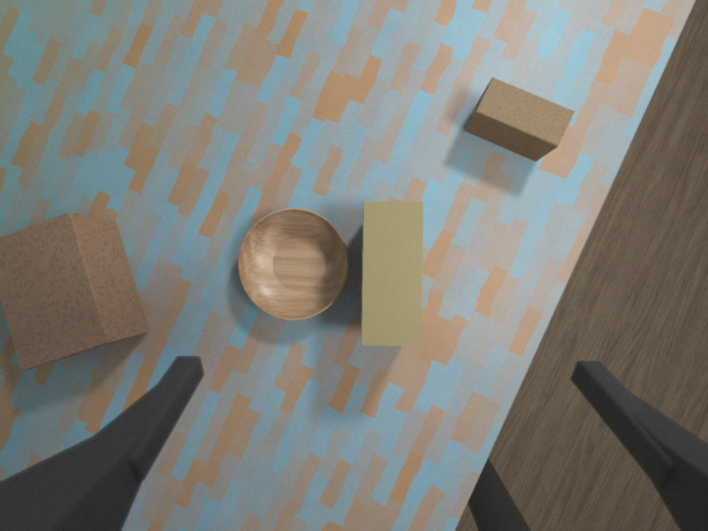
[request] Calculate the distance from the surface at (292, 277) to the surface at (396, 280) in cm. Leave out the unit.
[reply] 12.8
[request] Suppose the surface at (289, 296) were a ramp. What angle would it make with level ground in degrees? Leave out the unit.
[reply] 26
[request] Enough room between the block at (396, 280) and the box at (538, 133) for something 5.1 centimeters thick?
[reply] yep
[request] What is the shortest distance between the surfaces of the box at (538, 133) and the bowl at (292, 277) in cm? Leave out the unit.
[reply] 16.3
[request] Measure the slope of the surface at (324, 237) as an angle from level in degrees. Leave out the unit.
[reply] 30
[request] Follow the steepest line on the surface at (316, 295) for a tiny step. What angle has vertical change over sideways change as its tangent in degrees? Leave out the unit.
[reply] 28
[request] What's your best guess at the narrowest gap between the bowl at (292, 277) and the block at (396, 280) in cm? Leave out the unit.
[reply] 1.5
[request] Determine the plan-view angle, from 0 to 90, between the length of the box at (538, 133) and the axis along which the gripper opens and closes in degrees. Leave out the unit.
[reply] 25
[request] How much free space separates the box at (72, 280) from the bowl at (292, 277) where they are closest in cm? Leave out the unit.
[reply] 12.5
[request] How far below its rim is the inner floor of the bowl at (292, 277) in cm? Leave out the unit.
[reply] 2.5
